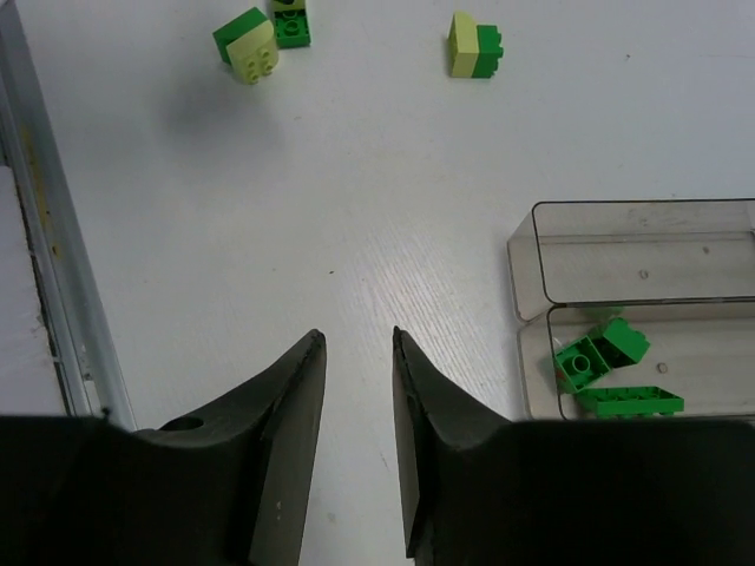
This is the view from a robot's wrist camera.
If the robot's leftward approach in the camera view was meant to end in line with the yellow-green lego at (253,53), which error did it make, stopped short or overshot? stopped short
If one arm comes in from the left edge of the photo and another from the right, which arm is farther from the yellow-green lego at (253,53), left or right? right
